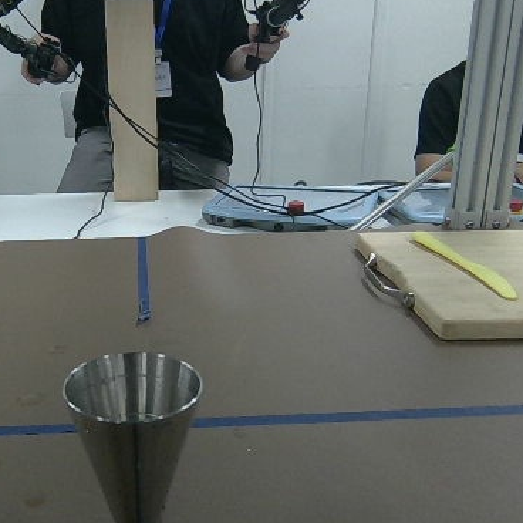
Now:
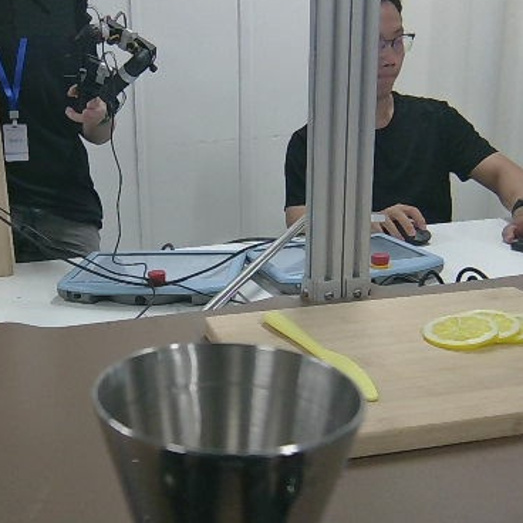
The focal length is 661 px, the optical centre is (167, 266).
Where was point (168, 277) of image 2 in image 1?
[306, 208]
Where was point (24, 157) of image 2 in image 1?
[167, 93]
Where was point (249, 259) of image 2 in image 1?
[382, 198]
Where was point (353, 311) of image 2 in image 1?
[493, 237]
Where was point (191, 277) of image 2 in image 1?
[327, 210]
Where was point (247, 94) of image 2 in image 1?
[381, 41]
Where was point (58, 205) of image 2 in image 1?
[195, 141]
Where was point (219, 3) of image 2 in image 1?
out of view
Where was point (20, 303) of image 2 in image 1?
[169, 223]
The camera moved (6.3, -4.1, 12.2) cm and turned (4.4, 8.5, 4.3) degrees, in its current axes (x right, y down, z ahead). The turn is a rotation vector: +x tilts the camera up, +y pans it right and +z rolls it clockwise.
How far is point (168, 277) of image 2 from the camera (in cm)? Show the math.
In image 1: (306, 208)
Lens distortion: small
With the camera's turn undone = (306, 208) rotated by (-4.4, -8.5, -4.3) degrees = (203, 253)
Parallax in x = 203 − 168 = 35 px
Pixels from centre = 203 − 167 = 36 px
Depth = (focal length × move right − pixels from centre × move ahead) ÷ parallax = (661 × 6.3 − 36 × 12.2) ÷ 35 = (4164.3 − 439.2) ÷ 35 = 3725.1 ÷ 35 = 106.4 cm
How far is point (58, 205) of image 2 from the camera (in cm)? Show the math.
In image 1: (195, 141)
Lens distortion: small
With the camera's turn undone = (195, 141) rotated by (-4.4, -8.5, -4.3) degrees = (89, 194)
Parallax in x = 89 − 58 = 31 px
Pixels from centre = 89 − 167 = -78 px
Depth = (focal length × move right − pixels from centre × move ahead) ÷ parallax = (661 × 6.3 − (-78) × 12.2) ÷ 31 = (4164.3 − (-951.6)) ÷ 31 = 5115.9 ÷ 31 = 165.0 cm
